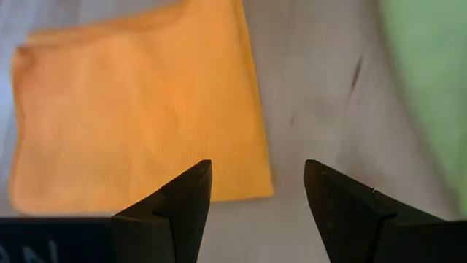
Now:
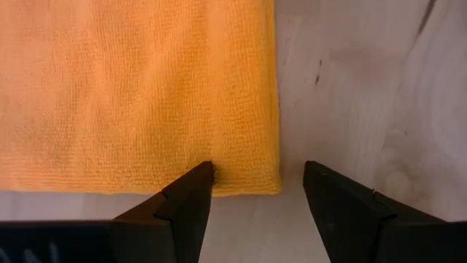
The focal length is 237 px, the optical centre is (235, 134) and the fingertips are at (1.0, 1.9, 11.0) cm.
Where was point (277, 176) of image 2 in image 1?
[270, 183]
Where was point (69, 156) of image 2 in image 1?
[128, 185]
